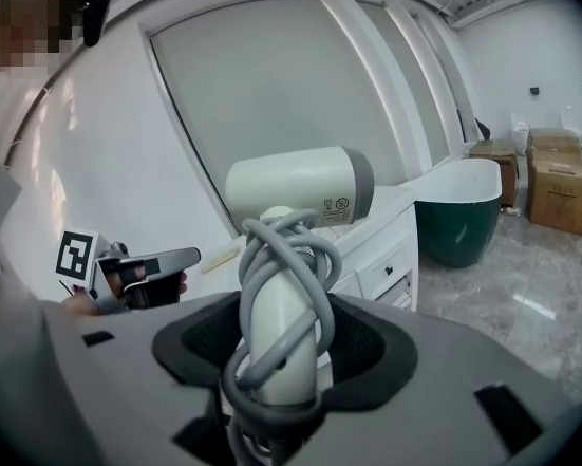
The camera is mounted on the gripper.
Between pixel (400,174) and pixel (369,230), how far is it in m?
Close to 1.257 meters.
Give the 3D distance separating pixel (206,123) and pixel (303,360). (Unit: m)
About 1.167 meters apart.
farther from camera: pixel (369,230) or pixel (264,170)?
Pixel (369,230), I'd say.
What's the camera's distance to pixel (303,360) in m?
0.073 meters from the camera.
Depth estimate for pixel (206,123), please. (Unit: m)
I'd say 0.786 meters.
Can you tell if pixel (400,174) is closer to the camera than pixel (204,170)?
No.
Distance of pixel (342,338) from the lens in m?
Roughly 0.083 meters.
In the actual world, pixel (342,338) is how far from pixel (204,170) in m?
Estimated: 1.070 meters.
